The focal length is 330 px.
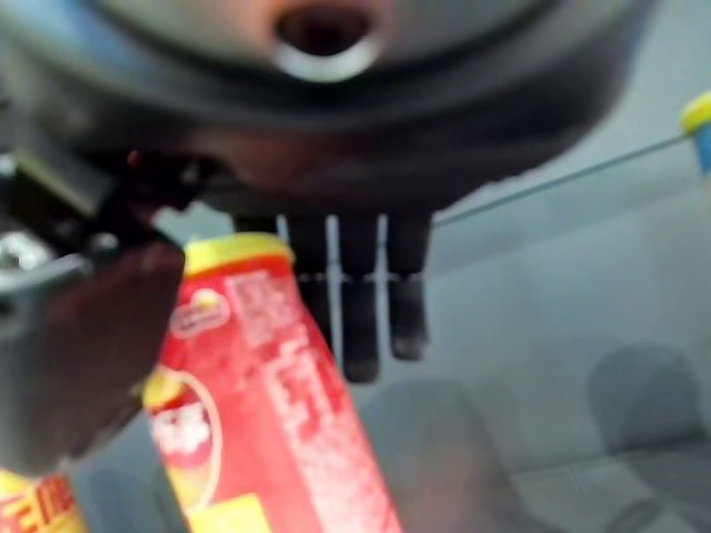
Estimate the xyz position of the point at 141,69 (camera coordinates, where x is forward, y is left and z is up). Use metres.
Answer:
(0.042, 0.027, 0.026)

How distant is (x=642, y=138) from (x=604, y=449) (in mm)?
223

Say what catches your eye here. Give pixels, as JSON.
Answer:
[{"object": "can", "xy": [277, 378]}]

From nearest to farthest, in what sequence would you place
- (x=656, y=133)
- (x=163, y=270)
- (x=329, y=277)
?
(x=163, y=270) < (x=329, y=277) < (x=656, y=133)

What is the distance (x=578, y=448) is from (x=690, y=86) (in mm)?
270

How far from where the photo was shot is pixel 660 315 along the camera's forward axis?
235 mm

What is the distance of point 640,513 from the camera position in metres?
0.165

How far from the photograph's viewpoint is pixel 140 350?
6.7 centimetres

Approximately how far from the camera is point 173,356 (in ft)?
0.232

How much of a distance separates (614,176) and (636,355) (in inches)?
5.12

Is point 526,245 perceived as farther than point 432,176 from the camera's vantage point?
Yes

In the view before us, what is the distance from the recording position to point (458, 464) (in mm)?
265

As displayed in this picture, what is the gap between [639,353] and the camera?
238mm

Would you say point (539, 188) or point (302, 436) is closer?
point (302, 436)

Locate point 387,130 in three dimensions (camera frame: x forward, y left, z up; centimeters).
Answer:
(5.1, -0.5, 2.3)

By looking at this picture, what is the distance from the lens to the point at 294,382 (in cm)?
7.6

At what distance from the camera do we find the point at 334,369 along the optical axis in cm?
8.7

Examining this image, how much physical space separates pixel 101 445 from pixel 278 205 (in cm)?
7.2
